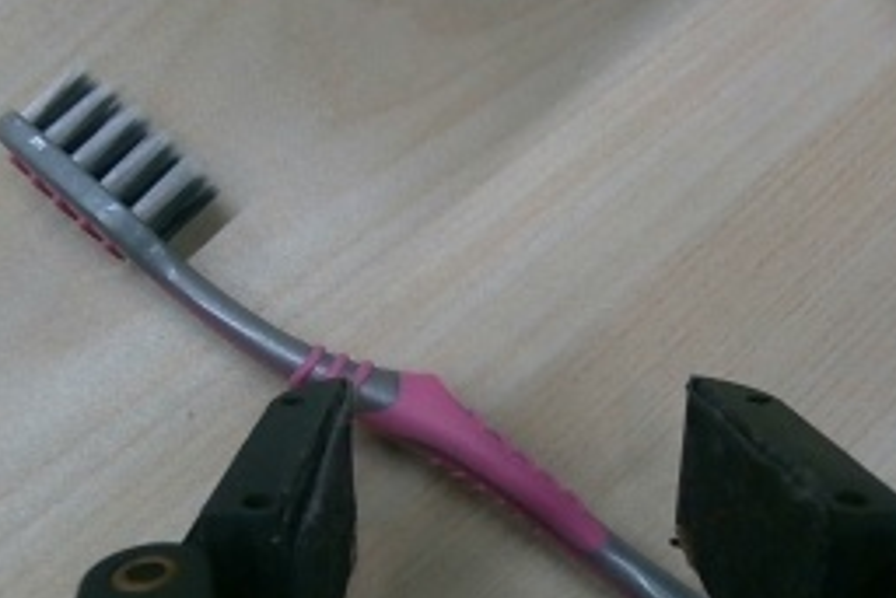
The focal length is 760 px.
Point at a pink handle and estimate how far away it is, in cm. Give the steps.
Position in the image: (428, 421)
Endpoints: (396, 397), (594, 515)
Size in pixels = √((594 − 396)² + (515 − 397)²) = 230 px
Real size ≈ 3.7 cm
Depth = focal length × real size / size in pixels = 760 × 3.7 / 230 = 12.2 cm
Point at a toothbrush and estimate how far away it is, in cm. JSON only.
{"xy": [99, 162], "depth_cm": 11.5}
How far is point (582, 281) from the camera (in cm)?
12.5
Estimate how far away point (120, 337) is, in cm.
11.7
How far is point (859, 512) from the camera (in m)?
0.067
